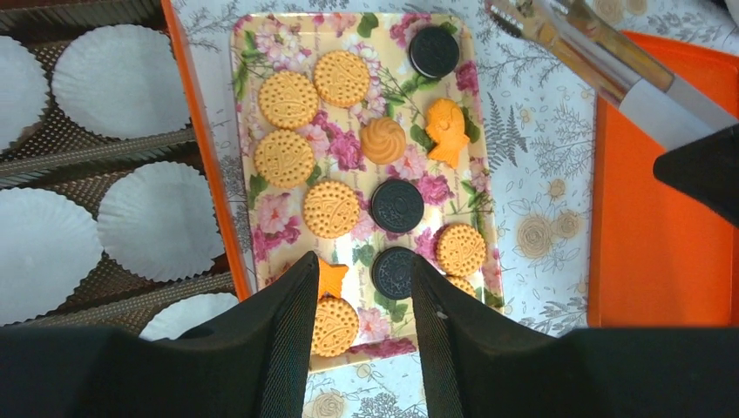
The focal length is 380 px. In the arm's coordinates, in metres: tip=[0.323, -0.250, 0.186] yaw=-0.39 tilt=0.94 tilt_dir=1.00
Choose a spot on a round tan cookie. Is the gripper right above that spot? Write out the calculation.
Round tan cookie: at (288, 96)
Going straight down, the gripper lands at: (317, 244)
Error right in the image ≈ -0.026 m
Error up in the image ≈ 0.121 m
Image right, in the arm's axes = (cos(yaw), sin(yaw)) = (cos(-0.39), sin(-0.39)) = (0.925, -0.380)
Image up, in the arm's axes = (-sin(yaw), cos(yaw)) = (0.380, 0.925)
Move = error right × image right + error up × image up = -0.026 × (0.925, -0.380) + 0.121 × (0.380, 0.925) = (0.022, 0.122) m
Goal = tip + move = (0.323, -0.250) + (0.022, 0.122) = (0.345, -0.128) m
Distance to move = √(0.022² + 0.122²) = 0.124 m
Lined up (within 0.02 m)? 0.124 ≥ 0.02, so no
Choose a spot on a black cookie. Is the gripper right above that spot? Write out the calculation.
Black cookie: at (396, 205)
Going straight down, the gripper lands at: (317, 244)
Error right in the image ≈ 0.065 m
Error up in the image ≈ 0.034 m
Image right, in the arm's axes = (cos(yaw), sin(yaw)) = (cos(-0.39), sin(-0.39)) = (0.925, -0.380)
Image up, in the arm's axes = (-sin(yaw), cos(yaw)) = (0.380, 0.925)
Move = error right × image right + error up × image up = 0.065 × (0.925, -0.380) + 0.034 × (0.380, 0.925) = (0.073, 0.007) m
Goal = tip + move = (0.323, -0.250) + (0.073, 0.007) = (0.396, -0.243) m
Distance to move = √(0.073² + 0.007²) = 0.073 m
Lined up (within 0.02 m)? 0.073 ≥ 0.02, so no
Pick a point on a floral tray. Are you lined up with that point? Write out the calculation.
Floral tray: at (278, 41)
Going straight down, the gripper lands at: (317, 244)
Error right in the image ≈ -0.035 m
Error up in the image ≈ 0.173 m
Image right, in the arm's axes = (cos(yaw), sin(yaw)) = (cos(-0.39), sin(-0.39)) = (0.925, -0.380)
Image up, in the arm's axes = (-sin(yaw), cos(yaw)) = (0.380, 0.925)
Move = error right × image right + error up × image up = -0.035 × (0.925, -0.380) + 0.173 × (0.380, 0.925) = (0.033, 0.173) m
Goal = tip + move = (0.323, -0.250) + (0.033, 0.173) = (0.356, -0.077) m
Distance to move = √(0.033² + 0.173²) = 0.176 m
Lined up (within 0.02 m)? 0.176 ≥ 0.02, so no
